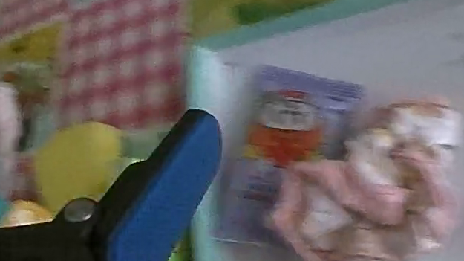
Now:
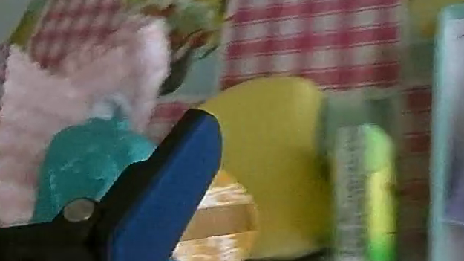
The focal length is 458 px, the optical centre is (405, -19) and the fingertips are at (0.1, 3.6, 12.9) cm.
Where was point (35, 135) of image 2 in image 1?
out of view
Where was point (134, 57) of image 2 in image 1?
out of view
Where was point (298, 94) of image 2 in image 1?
[99, 138]
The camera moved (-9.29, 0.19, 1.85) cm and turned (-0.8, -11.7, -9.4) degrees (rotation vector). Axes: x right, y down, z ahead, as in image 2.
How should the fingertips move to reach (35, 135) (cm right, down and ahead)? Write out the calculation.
Match in image 1: out of view, so can't triangulate
Depth by eye ≈ 20.5 cm
Right of the camera ≈ -23.3 cm
Down from the camera ≈ 9.7 cm
From the fingertips = (right, down, depth) - fingertips = (-23.3, 9.7, 20.5) - (0.1, 3.6, 12.9) = (-23.4, 6.1, 7.6) cm
If I closed now, would that point be between the fingertips? no
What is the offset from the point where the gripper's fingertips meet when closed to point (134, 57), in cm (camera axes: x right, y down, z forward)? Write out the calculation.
Match in image 1: out of view, so can't triangulate
Depth by eye ≈ 27.8 cm
Right of the camera ≈ -19.0 cm
Down from the camera ≈ 5.3 cm
From the fingertips = (right, down, depth) - fingertips = (-19.0, 5.3, 27.8) - (0.1, 3.6, 12.9) = (-19.1, 1.7, 14.9) cm
If I closed now, would that point be between the fingertips? no
